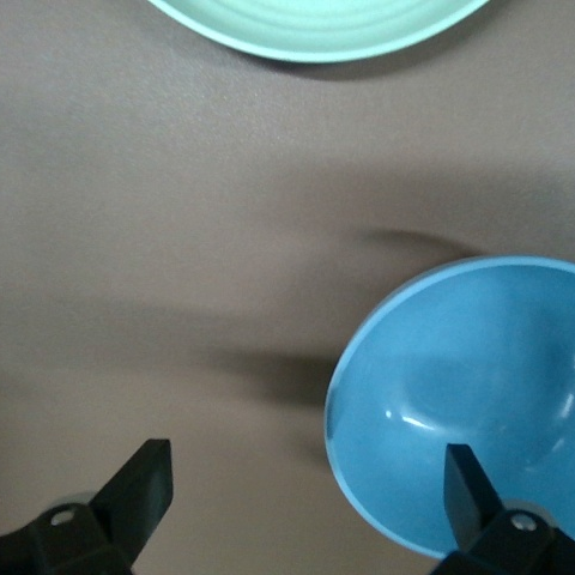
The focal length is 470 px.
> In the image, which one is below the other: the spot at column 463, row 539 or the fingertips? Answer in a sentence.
In the image, the spot at column 463, row 539 is below the fingertips.
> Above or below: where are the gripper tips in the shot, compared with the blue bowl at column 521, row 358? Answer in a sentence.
In the shot, the gripper tips are below the blue bowl at column 521, row 358.
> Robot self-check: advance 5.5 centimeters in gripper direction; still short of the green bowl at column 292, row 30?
No.
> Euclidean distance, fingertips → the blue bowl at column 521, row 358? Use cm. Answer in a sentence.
Distance is 11.8 centimeters.
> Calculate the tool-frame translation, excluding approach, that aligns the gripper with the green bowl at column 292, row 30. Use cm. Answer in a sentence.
You'd go 0.7 centimeters to the left and 16.2 centimeters up.
